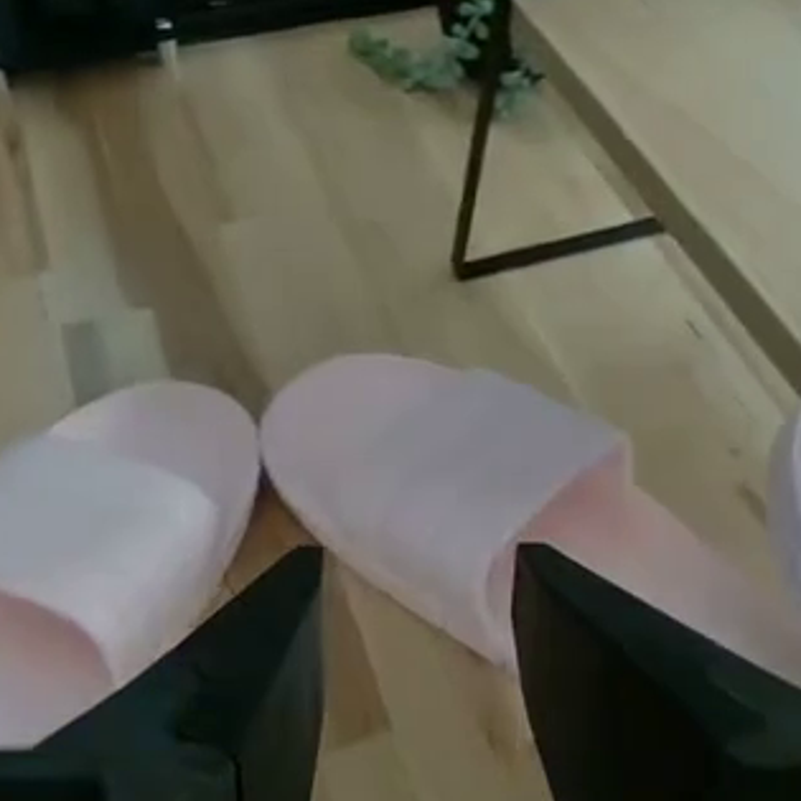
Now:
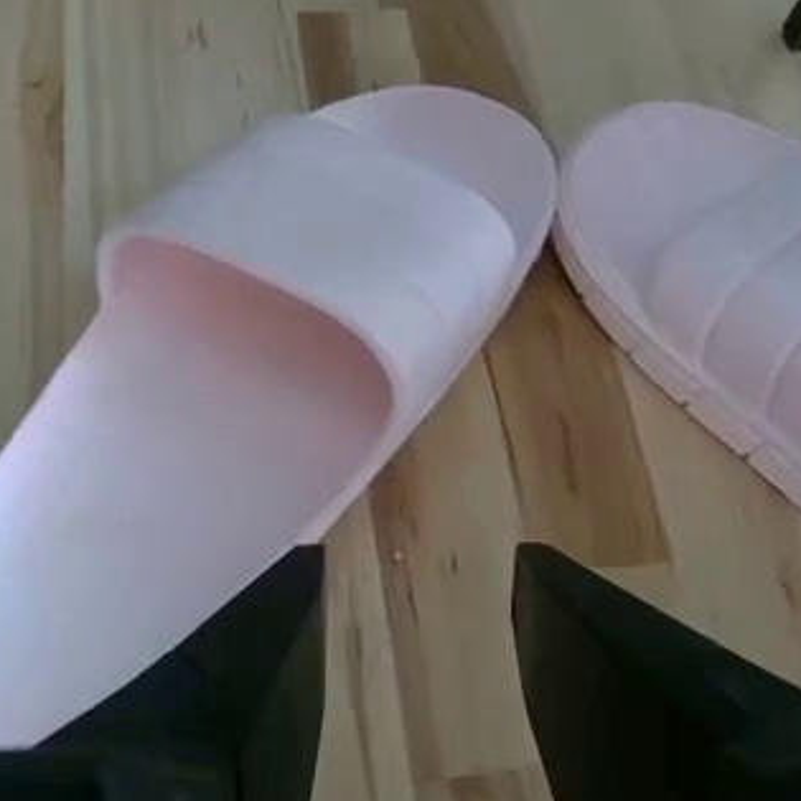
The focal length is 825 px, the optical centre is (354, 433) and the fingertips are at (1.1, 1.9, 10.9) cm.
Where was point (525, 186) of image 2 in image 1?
[228, 455]
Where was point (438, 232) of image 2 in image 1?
[139, 518]
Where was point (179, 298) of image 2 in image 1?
out of view
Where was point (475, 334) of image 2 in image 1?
[197, 581]
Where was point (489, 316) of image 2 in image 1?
[208, 564]
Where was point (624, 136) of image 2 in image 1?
[311, 390]
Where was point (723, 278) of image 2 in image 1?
[373, 499]
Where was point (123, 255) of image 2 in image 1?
out of view
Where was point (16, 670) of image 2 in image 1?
out of view
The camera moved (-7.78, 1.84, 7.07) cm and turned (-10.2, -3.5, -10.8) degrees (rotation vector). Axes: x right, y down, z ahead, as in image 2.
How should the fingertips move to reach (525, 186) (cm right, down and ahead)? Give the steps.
Match in image 1: (228, 455)
Lens distortion: small
With the camera's turn undone = (228, 455) rotated by (10.2, 3.5, 10.8) degrees = (290, 289)
Disparity in x = 290 - 525 = -235 px
Pixels from centre = 290 - 354 = -64 px
Depth = (focal length * move right - pixels from centre * move ahead) / disparity = (825 * (-7.78) - (-64) * 7.07) / (-235) = (-6418.5 - (-452.48)) / (-235) = -5966.02 / (-235) = 25.4 cm
Right of the camera = (x - centre x) * depth / focal length = (525 - 354) * 25.4 / 825 = 5.3 cm
Down from the camera = (y - centre y) * depth / focal length = (186 - 433) * 25.4 / 825 = -7.6 cm
Offset = (right, down, depth) - fingertips = (5.3, -7.6, 25.4) - (1.1, 1.9, 10.9) = (4.2, -9.5, 14.5) cm
Is that point where the fingertips would close? no
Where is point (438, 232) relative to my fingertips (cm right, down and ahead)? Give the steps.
Match in image 1: (139, 518)
Lens distortion: small
With the camera's turn undone = (139, 518) rotated by (10.2, 3.5, 10.8) degrees = (193, 335)
Disparity in x = 193 - 438 = -245 px
Pixels from centre = 193 - 354 = -161 px
Depth = (focal length * move right - pixels from centre * move ahead) / disparity = (825 * (-7.78) - (-161) * 7.07) / (-245) = (-6418.5 - (-1138.27)) / (-245) = -5280.23 / (-245) = 21.6 cm
Right of the camera = (x - centre x) * depth / focal length = (438 - 354) * 21.6 / 825 = 2.2 cm
Down from the camera = (y - centre y) * depth / focal length = (232 - 433) * 21.6 / 825 = -5.3 cm
Offset = (right, down, depth) - fingertips = (2.2, -5.3, 21.6) - (1.1, 1.9, 10.9) = (1.1, -7.2, 10.7) cm
Is that point where the fingertips would close? no
